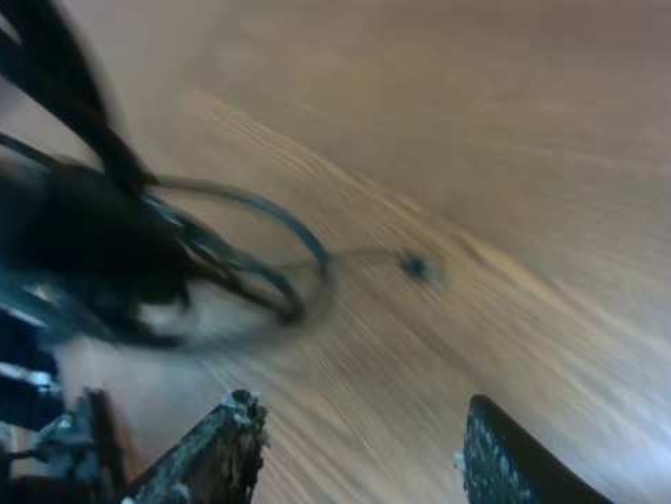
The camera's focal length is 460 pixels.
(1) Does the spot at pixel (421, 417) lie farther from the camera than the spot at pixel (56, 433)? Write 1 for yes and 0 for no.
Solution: 0
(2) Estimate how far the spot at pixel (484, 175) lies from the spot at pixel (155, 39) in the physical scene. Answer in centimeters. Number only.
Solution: 68.5
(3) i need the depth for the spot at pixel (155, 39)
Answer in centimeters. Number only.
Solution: 79.3
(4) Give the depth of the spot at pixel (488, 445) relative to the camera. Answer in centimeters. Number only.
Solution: 7.7
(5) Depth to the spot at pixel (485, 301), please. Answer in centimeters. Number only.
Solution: 30.1
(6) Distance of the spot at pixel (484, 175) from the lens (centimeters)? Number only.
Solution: 34.6
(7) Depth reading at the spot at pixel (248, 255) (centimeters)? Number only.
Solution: 49.0
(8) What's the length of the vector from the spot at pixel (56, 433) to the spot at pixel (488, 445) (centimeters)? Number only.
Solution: 55.4
